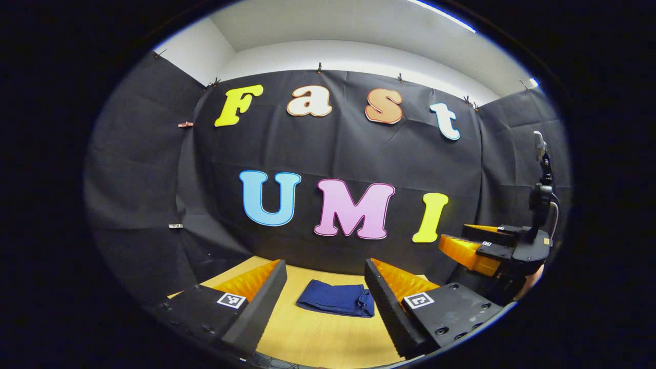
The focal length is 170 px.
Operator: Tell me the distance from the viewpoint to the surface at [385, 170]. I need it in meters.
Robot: 0.534
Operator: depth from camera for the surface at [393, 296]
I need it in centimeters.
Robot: 6.4
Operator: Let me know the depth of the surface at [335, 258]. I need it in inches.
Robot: 23.3
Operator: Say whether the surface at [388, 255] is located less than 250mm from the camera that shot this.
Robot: no
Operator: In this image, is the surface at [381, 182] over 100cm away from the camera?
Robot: no
